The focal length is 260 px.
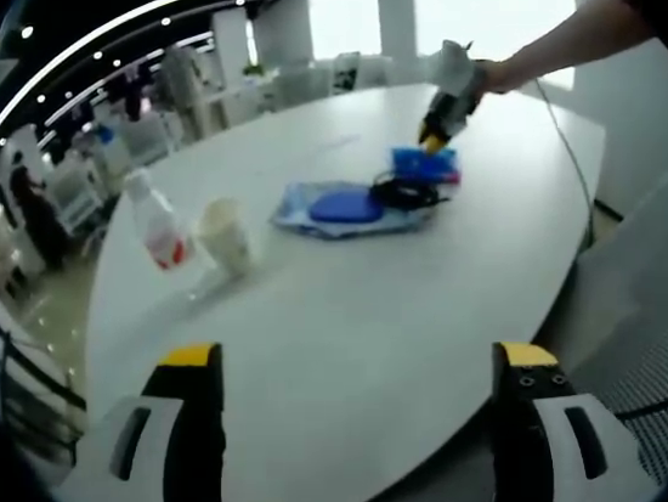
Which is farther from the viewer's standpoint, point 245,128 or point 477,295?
point 245,128

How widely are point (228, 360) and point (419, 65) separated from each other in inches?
122.60

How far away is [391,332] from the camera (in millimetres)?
241

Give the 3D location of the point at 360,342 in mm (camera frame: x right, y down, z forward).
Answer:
(24, 89, 239)

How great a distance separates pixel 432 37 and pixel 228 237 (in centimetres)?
294.8

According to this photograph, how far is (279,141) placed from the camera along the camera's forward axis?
2.272ft

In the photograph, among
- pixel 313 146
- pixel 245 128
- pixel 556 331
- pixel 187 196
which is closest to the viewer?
pixel 556 331

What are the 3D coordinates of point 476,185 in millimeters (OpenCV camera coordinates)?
(257, -118, 405)

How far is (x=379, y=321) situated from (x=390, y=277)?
59 mm

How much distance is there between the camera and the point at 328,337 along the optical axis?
0.812 ft

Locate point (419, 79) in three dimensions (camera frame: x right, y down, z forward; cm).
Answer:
(93.1, -192.1, 231.5)

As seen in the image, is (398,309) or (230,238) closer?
(398,309)

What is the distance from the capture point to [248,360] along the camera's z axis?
0.237 meters

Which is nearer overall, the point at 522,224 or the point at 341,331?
the point at 341,331

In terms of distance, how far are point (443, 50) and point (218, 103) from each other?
3.058 meters

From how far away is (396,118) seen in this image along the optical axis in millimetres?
741

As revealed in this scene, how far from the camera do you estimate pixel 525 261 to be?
26.8 centimetres

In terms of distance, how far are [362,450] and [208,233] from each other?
0.262m

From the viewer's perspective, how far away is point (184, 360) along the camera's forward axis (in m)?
0.086

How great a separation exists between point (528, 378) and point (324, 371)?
186 millimetres

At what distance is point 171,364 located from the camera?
0.269 ft

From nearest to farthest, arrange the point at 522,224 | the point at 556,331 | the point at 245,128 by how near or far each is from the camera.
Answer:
the point at 556,331 → the point at 522,224 → the point at 245,128

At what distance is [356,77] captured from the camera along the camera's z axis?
209.1cm
